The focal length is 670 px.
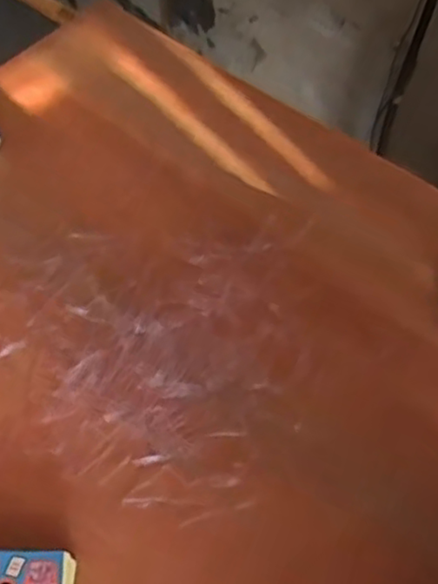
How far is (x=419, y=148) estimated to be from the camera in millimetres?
1497

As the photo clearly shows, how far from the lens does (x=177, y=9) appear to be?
1.64 meters

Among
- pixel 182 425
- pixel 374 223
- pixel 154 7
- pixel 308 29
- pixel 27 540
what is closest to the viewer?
pixel 27 540

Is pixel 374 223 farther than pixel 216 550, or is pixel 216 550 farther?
pixel 374 223

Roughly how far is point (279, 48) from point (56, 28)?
0.66 meters

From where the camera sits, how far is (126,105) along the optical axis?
846 millimetres

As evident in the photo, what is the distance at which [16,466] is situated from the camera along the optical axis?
1.885 ft

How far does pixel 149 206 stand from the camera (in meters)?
0.75

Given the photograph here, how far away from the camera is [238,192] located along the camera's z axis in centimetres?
76.3

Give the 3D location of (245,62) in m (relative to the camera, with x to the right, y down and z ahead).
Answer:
(0.062, -0.544, 1.604)

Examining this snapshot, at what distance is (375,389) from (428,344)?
7.3 cm

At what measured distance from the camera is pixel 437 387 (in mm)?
640

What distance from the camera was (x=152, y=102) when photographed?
856mm

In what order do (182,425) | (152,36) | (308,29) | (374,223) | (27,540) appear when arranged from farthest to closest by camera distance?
(308,29) → (152,36) → (374,223) → (182,425) → (27,540)

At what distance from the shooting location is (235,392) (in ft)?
2.04

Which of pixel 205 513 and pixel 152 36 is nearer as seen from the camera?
pixel 205 513

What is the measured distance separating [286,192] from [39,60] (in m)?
0.40

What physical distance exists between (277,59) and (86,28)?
68.6 centimetres

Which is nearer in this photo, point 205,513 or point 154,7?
point 205,513

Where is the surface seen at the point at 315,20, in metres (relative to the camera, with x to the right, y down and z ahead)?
(0.186, -0.529, 1.332)

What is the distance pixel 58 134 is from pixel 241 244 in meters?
0.28

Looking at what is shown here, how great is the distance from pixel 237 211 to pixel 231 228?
0.084 ft

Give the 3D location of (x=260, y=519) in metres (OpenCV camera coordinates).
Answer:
(0.034, 0.188, 0.560)
